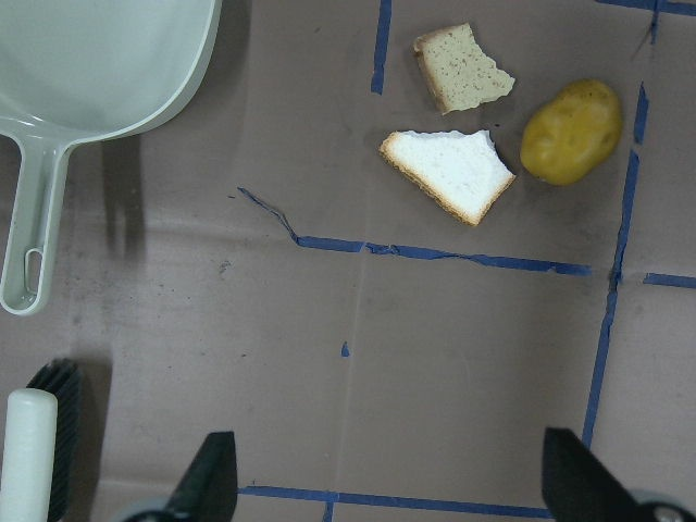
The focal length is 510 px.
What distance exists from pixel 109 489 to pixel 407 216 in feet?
1.23

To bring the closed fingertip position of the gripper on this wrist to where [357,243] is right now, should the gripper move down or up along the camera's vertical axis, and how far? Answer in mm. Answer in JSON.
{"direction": "up", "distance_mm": 74}

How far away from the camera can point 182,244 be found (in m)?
0.45

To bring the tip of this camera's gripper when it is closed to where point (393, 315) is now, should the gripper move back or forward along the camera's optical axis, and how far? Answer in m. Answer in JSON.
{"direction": "forward", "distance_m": 0.300}

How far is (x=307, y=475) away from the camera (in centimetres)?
47.5

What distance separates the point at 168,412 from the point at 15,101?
0.30 m

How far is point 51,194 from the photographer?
0.36 m

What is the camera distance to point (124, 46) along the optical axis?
1.387ft

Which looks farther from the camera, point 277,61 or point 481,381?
point 481,381

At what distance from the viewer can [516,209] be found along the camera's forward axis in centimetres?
45.4

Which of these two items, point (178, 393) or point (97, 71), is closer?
point (97, 71)

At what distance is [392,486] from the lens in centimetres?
47.9

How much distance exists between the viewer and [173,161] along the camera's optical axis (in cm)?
43.8

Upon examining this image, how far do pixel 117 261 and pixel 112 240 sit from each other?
0.02 m

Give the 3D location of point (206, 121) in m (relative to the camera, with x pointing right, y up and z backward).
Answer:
(-0.124, 0.120, -0.435)

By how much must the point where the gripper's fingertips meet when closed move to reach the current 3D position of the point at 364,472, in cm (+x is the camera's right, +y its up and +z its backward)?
(0.2, -14.2, -31.7)

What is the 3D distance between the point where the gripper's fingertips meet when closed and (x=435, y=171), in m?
0.31

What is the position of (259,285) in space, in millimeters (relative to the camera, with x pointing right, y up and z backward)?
(-81, -22, -453)

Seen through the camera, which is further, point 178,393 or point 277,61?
point 178,393

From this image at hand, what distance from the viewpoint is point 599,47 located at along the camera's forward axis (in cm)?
43.9

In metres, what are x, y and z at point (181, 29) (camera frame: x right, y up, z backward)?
(-0.141, 0.193, -0.421)

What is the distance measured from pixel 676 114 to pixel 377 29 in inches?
10.88

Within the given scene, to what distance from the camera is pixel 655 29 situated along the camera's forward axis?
1.441 ft

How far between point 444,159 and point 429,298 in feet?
0.41

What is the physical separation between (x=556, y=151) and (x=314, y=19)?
0.750 feet
